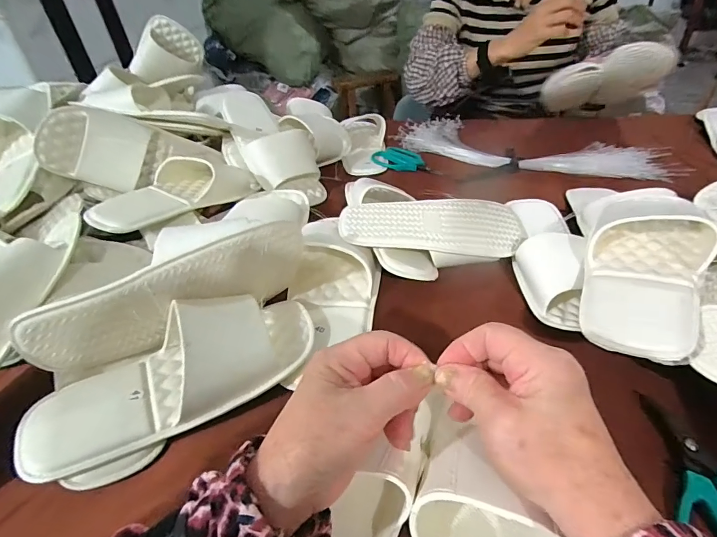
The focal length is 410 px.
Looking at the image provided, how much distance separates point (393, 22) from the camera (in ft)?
7.487

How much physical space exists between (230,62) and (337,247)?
7.406 feet

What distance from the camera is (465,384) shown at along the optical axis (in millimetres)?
233

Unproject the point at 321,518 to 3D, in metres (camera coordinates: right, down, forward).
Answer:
(-0.022, 0.154, 0.249)

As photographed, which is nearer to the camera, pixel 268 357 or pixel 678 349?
pixel 678 349

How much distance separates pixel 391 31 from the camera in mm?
2307

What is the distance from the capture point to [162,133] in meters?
0.598

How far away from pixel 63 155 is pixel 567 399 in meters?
0.617

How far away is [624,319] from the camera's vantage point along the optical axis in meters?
0.328

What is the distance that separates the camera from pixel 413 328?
0.433m

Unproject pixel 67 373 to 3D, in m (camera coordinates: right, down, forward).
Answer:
(-0.271, 0.099, 0.388)

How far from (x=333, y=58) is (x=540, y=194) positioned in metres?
2.185

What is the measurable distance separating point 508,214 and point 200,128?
474 millimetres

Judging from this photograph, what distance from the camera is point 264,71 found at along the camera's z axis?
7.531 feet

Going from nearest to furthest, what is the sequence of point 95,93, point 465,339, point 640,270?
point 465,339
point 640,270
point 95,93

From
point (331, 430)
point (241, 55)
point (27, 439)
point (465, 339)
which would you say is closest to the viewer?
point (331, 430)

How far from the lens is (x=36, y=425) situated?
0.340 metres

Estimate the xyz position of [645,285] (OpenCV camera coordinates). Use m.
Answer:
(0.260, 0.016, 0.359)

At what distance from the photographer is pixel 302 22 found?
8.085 ft

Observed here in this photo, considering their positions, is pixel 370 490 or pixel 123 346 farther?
pixel 123 346

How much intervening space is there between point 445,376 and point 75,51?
1768mm

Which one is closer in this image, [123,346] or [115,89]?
[123,346]

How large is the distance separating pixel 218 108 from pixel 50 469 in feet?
1.797
